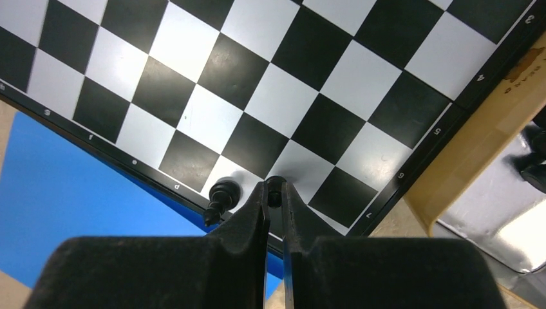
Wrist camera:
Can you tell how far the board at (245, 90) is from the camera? 159 millimetres
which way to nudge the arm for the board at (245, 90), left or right left
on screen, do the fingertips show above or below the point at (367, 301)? above
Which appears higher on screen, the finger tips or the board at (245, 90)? the board at (245, 90)
